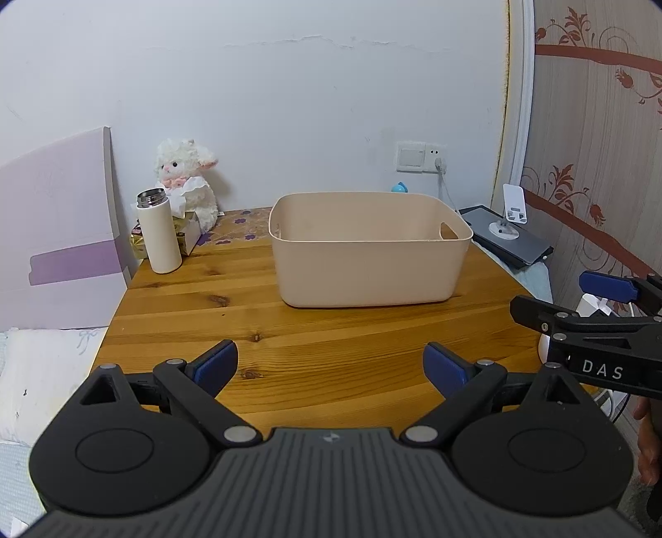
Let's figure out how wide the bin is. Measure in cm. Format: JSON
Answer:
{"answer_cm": 27}
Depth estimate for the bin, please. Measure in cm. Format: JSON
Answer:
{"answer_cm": 41}
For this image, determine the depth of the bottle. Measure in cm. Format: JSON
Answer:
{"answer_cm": 49}
